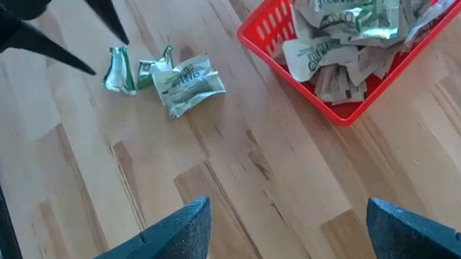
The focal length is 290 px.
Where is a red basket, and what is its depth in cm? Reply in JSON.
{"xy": [267, 29], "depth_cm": 23.8}
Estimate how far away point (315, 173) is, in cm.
25.2
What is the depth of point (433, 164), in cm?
23.5
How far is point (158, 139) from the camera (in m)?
0.29
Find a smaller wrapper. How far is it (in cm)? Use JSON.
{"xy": [118, 78], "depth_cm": 29.5}
